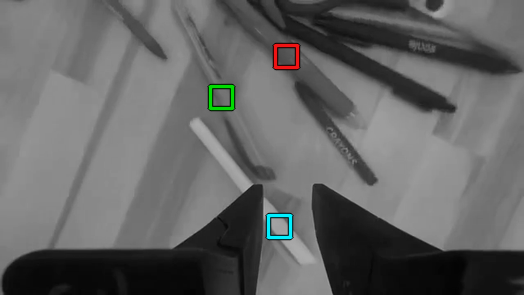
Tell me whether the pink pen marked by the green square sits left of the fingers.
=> Yes
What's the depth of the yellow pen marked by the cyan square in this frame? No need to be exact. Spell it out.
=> Nineteen centimetres
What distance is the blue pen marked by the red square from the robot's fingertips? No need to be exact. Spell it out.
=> Ten centimetres
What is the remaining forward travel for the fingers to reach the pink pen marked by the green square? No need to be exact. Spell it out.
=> Eight centimetres
